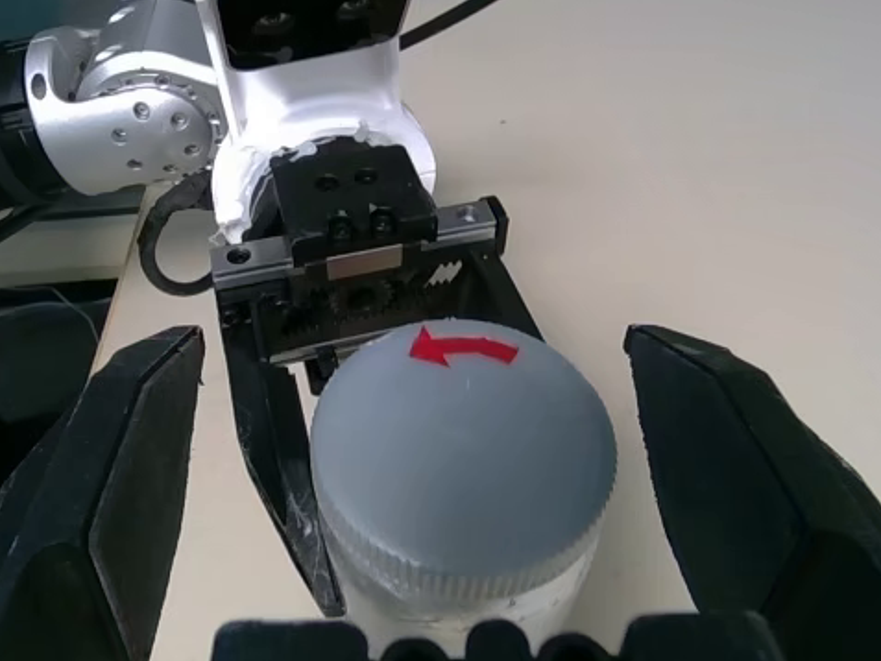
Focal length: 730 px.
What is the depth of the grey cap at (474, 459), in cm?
11.2
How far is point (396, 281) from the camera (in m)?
0.195
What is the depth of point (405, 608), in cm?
11.0
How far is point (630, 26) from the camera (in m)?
0.564
